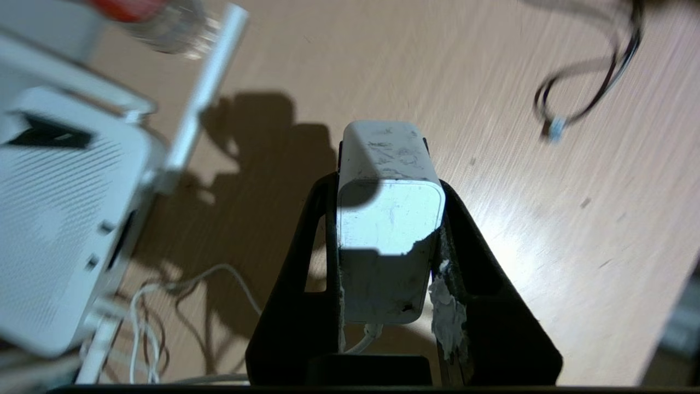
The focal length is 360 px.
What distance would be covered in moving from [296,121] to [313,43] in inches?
3.01

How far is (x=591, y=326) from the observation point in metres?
0.286

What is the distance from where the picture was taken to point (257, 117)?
33.3 centimetres

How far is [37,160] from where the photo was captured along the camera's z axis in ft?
0.935

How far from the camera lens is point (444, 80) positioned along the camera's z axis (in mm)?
318

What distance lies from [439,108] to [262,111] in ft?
0.537

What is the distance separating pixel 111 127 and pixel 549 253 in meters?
0.369

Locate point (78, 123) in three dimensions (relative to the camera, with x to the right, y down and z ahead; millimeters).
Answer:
(-217, -62, 281)

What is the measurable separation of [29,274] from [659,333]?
509 millimetres

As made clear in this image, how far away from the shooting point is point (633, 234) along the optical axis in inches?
11.28

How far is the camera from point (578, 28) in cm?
30.7

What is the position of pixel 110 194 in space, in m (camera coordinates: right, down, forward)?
(-0.193, -0.006, 0.282)

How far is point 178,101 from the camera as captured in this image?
326 millimetres

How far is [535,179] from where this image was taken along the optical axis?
0.990 ft

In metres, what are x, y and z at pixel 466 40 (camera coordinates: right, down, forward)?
(0.104, -0.146, 0.317)

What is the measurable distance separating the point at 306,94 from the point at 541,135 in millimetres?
212

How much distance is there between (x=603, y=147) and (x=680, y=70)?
0.290 ft

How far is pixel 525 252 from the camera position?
294 mm
